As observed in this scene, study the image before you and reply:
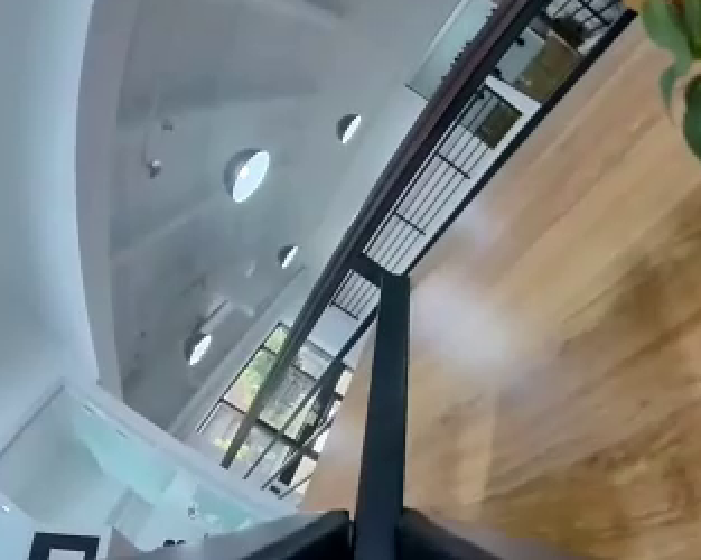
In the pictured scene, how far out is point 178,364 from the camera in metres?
4.653

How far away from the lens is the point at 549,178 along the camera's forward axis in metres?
0.428

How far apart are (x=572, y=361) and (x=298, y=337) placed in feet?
4.051

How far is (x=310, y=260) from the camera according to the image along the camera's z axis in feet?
23.092

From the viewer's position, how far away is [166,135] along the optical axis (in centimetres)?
323.2

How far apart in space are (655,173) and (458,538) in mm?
312

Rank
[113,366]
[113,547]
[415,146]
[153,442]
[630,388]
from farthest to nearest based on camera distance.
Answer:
[113,366]
[153,442]
[415,146]
[630,388]
[113,547]

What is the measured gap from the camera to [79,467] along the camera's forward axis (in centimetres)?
210.5

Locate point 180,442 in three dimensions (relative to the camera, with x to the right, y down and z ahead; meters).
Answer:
(-1.289, 1.154, 2.174)

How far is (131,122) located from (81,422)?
2596 millimetres

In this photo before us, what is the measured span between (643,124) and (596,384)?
11.78 inches

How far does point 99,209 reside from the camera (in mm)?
1495

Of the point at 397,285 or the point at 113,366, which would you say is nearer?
the point at 397,285

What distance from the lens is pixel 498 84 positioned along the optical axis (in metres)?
4.385

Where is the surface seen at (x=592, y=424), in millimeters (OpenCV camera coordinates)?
(131, 73, 145)

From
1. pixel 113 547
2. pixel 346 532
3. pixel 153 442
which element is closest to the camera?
pixel 346 532

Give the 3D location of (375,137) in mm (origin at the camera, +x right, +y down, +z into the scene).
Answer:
(420, -2571, 6041)

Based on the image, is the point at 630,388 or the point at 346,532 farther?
the point at 630,388

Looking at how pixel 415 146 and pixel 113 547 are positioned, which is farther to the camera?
pixel 415 146

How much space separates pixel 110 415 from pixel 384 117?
5.999 meters

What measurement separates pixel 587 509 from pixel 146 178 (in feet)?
13.207

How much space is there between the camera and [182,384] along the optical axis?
14.877ft

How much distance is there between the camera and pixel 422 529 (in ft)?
0.260
